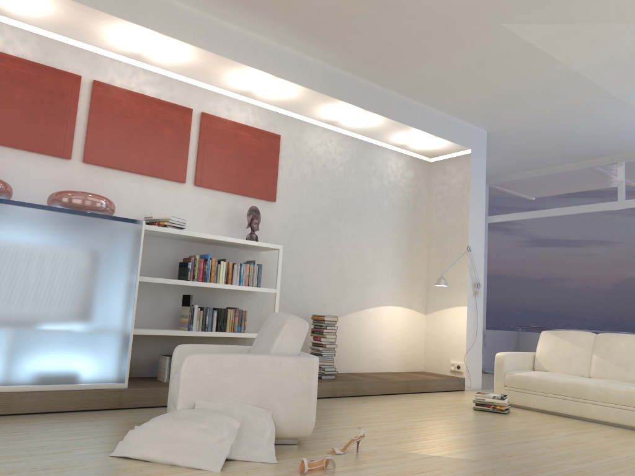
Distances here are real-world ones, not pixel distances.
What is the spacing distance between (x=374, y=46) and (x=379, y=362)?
154 inches

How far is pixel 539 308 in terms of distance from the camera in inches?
512

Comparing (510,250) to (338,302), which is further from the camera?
(510,250)

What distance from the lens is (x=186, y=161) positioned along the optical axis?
5663 millimetres

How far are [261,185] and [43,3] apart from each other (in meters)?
2.70

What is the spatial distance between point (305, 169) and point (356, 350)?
92.8 inches

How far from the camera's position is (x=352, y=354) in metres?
6.91

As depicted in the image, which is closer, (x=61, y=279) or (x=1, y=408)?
(x=1, y=408)

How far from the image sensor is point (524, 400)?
19.1 ft

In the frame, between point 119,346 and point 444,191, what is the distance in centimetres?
502

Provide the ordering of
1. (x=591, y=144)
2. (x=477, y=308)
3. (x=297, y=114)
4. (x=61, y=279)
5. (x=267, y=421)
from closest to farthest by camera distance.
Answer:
(x=267, y=421)
(x=61, y=279)
(x=297, y=114)
(x=477, y=308)
(x=591, y=144)

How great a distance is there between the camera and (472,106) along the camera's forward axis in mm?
6963

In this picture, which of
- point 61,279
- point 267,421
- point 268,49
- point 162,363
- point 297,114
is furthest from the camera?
point 297,114

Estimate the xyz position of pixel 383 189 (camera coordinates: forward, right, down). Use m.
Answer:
(7.45, 0.90, -0.65)

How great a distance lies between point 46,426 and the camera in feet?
12.1

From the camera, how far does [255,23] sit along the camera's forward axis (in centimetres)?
527

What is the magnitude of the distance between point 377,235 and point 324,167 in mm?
1222

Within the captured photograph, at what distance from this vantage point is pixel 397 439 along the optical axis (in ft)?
13.1

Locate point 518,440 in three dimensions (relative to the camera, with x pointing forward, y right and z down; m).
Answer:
(4.20, 1.54, 1.55)

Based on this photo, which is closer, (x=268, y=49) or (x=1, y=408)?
(x=1, y=408)

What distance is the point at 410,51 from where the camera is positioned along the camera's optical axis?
18.4ft

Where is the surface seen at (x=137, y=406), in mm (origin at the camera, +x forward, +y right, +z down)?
(4517, -1475, 1383)

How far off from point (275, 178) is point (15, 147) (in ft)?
8.71
